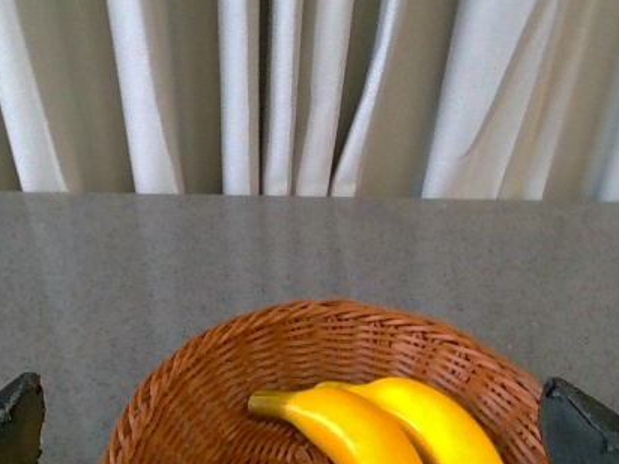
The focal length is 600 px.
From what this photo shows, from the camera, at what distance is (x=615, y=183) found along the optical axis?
67.4 cm

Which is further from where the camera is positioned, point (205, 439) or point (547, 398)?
point (205, 439)

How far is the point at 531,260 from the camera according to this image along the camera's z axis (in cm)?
58.6

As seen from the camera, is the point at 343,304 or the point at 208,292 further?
the point at 208,292

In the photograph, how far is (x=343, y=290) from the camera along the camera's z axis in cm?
53.0

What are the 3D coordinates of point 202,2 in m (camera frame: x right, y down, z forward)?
(-0.107, -0.227, 0.593)

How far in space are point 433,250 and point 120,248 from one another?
11.98 inches

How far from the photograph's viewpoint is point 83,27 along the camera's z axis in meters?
0.611

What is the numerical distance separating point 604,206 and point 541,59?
209 mm

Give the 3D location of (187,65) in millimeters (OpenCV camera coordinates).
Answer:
(-129, -175, 627)

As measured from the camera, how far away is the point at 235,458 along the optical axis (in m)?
0.351

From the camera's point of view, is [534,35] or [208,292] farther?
[534,35]

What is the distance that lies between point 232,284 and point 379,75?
24.1 centimetres

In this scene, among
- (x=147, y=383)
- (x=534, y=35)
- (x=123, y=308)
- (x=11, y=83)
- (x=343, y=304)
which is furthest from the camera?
(x=11, y=83)

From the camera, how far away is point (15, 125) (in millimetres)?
633

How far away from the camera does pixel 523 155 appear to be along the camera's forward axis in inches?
25.58

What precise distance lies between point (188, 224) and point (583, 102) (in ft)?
1.360

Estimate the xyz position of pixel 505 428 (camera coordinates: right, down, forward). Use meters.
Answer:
(0.109, 0.111, 0.343)

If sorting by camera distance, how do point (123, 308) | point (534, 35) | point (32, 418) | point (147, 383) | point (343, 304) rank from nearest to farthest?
point (32, 418), point (147, 383), point (343, 304), point (123, 308), point (534, 35)

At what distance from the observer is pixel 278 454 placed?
356mm

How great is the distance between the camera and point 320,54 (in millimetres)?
576

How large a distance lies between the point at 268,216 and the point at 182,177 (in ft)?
0.405

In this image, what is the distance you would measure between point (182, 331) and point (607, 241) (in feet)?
1.407
